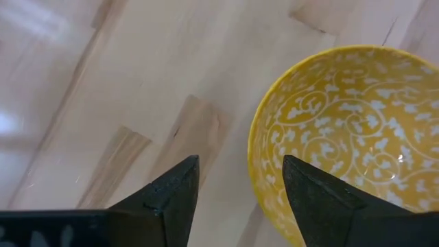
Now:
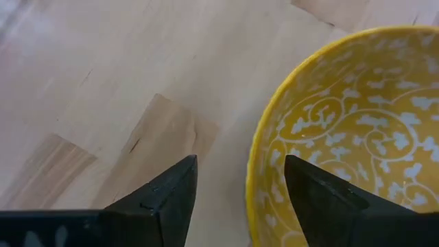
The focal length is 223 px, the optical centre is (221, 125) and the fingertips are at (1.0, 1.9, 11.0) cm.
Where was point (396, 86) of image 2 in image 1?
[364, 81]
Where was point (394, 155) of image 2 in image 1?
[368, 132]
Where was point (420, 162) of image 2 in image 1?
[387, 136]
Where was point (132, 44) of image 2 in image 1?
[171, 57]
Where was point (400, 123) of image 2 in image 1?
[371, 108]
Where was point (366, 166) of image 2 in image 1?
[346, 141]
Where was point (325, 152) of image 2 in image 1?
[314, 132]
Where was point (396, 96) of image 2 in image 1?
[365, 88]
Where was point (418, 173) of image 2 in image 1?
[385, 145]
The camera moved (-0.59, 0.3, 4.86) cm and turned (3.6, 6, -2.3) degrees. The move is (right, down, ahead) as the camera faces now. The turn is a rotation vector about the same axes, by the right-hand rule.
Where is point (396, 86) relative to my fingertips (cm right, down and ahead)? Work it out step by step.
Same point in image 1: (364, 81)
Lens distortion: small
With the camera's turn undone = (364, 81) rotated by (-3.6, -6, 2.3) degrees = (333, 102)
Shift in x = 333 - 396 = -63 px
Pixels from centre = 333 - 221 = 112 px
Depth = (focal length × move right - pixels from centre × move ahead) / shift = (223 × (-0.59) - 112 × 4.86) / (-63) = (-131.57 - 544.32) / (-63) = -675.89 / (-63) = 10.7 cm
Right of the camera = (x - centre x) × depth / focal length = (396 - 221) × 10.7 / 223 = 8.4 cm
Down from the camera = (y - centre y) × depth / focal length = (86 - 125) × 10.7 / 223 = -1.9 cm
Offset = (right, down, depth) - fingertips = (8.4, -1.9, 10.7) - (1.0, 1.9, 11.0) = (7.4, -3.8, -0.3) cm
Would the fingertips close on that exact spot? no
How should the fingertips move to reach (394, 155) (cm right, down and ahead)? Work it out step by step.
Same point in image 1: (368, 132)
Lens distortion: small
With the camera's turn undone = (368, 132) rotated by (-3.6, -6, 2.3) degrees = (336, 150)
Shift in x = 336 - 394 = -58 px
Pixels from centre = 336 - 221 = 115 px
Depth = (focal length × move right - pixels from centre × move ahead) / shift = (223 × (-0.59) - 115 × 4.86) / (-58) = (-131.57 - 558.9) / (-58) = -690.47 / (-58) = 11.9 cm
Right of the camera ≈ 9.4 cm
Down from the camera ≈ 1.6 cm
Offset = (right, down, depth) - fingertips = (9.4, 1.6, 11.9) - (1.0, 1.9, 11.0) = (8.4, -0.3, 0.9) cm
Would the fingertips close on that exact spot? no
